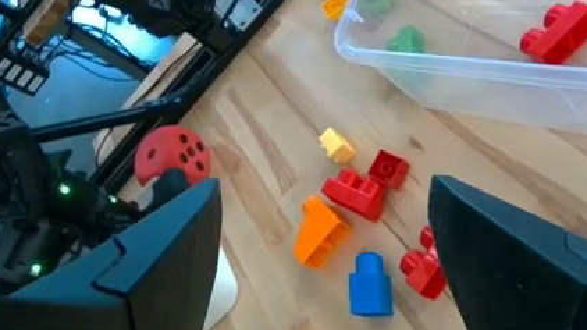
Width across the block near [369, 280], please. [millimeters] Roughly is fine. Answer in a sentence.
Answer: The width of the block near [369, 280] is 40 mm.
Need the block near [369, 280]'s length. [millimeters] Roughly is fine. Answer in a sentence.
Answer: The maximum extent of the block near [369, 280] is roughly 59 mm.
